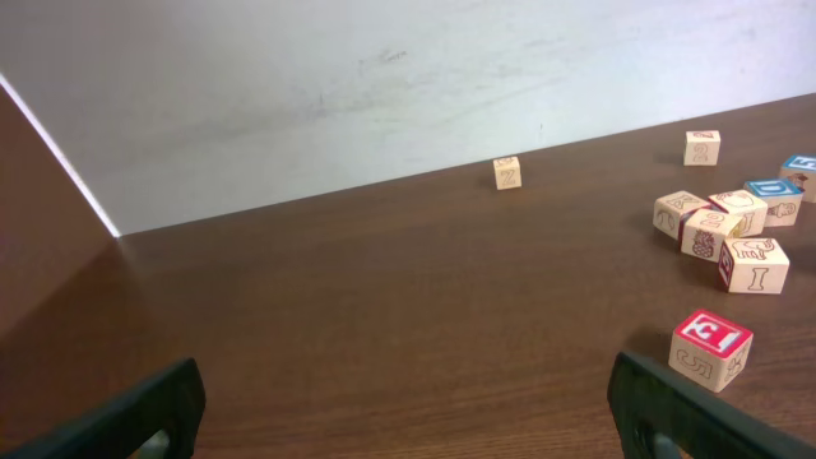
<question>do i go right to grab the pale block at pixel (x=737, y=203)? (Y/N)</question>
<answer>Y</answer>
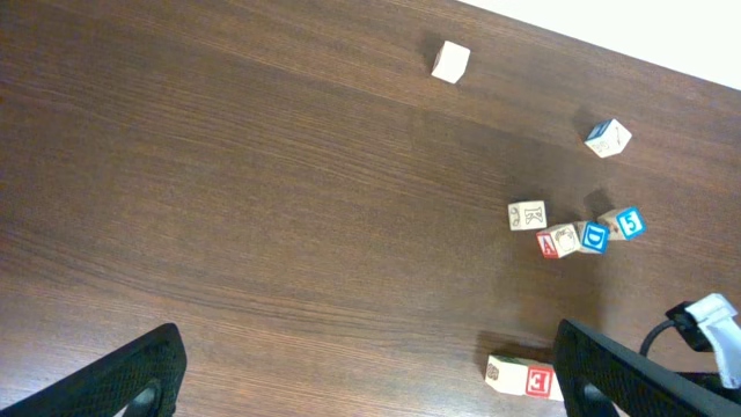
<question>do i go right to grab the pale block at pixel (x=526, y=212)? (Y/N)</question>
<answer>Y</answer>
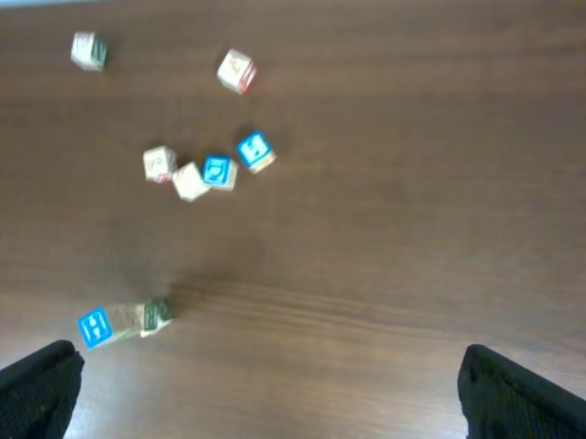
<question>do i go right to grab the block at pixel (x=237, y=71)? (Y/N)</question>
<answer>N</answer>
